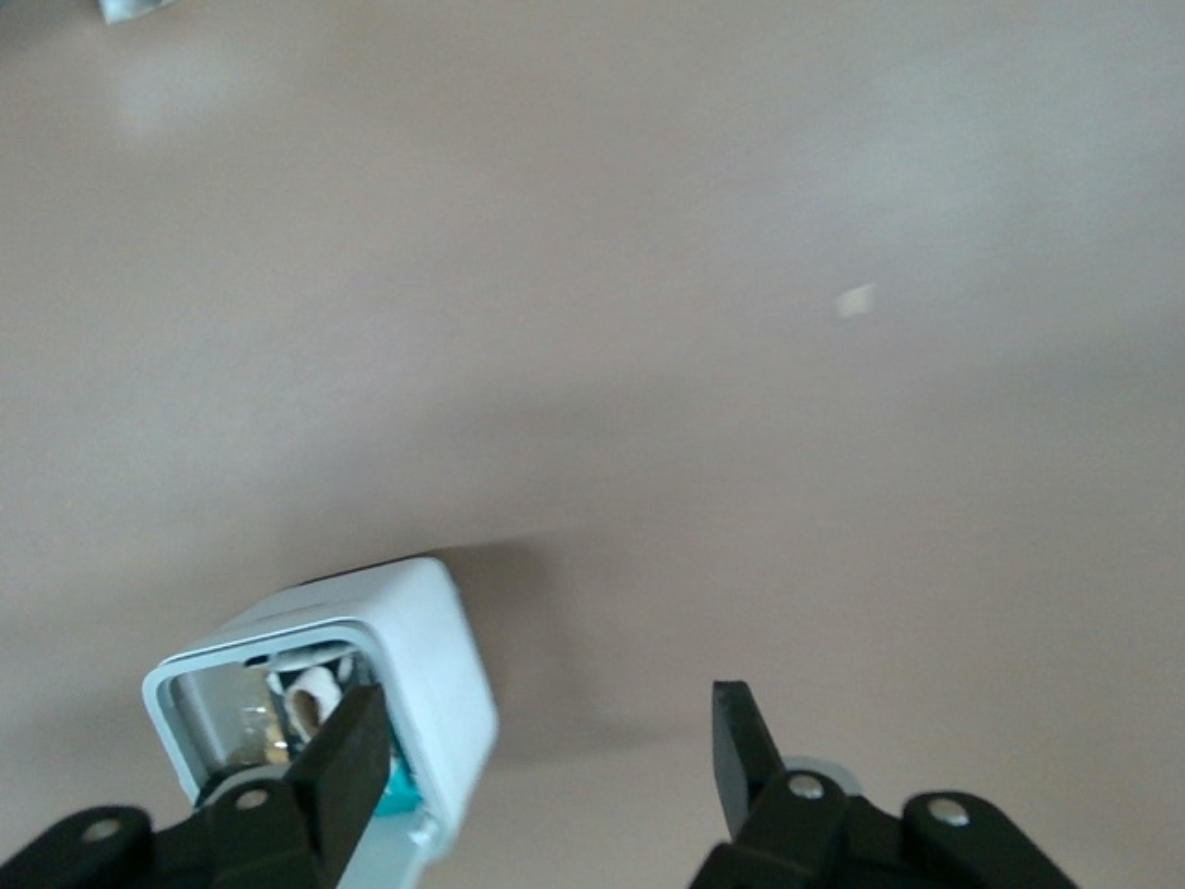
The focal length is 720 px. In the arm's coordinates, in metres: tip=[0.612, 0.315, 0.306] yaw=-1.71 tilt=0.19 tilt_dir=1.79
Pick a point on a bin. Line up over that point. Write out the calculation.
Bin: pixel (428, 649)
Where the gripper would land: (657, 457)
Gap right in the image ≈ -0.129 m
Gap up in the image ≈ -0.105 m
Image right, in the arm's axes = (cos(yaw), sin(yaw)) = (cos(-1.71), sin(-1.71)) = (-0.139, -0.990)
Image up, in the arm's axes = (-sin(yaw), cos(yaw)) = (0.990, -0.139)
Move = gap right × image right + gap up × image up = -0.129 × (-0.139, -0.990) + (-0.105) × (0.990, -0.139) = (-0.086, 0.142) m
New position = tip + move = (0.612, 0.315) + (-0.086, 0.142) = (0.526, 0.457) m
Length of the move = √((-0.086)² + 0.142²) = 0.166 m
Already lined up (within 0.02 m)? 0.166 ≥ 0.02, so no
